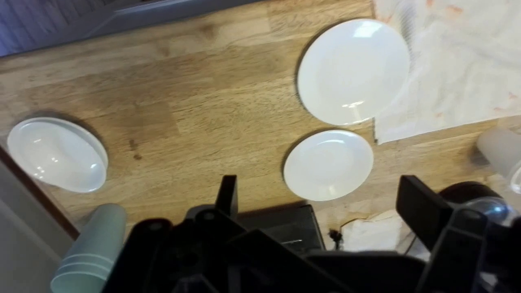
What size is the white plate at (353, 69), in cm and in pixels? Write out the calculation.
Real span ≈ 16.8 cm
Opposite edges: (321, 120), (383, 23)
Span in the image = √((383 − 321)² + (120 − 23)²) = 115 px
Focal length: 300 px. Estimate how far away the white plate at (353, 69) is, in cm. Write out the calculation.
Distance from the camera = focal length × real span ÷ span in the image = 300 × 16.8 ÷ 115 = 43.8 cm
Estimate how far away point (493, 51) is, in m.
0.47
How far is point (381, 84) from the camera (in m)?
0.48
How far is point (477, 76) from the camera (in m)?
0.50
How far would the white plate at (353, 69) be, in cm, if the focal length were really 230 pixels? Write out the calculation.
Distance from the camera = focal length × real span ÷ span in the image = 230 × 16.8 ÷ 115 = 33.6 cm
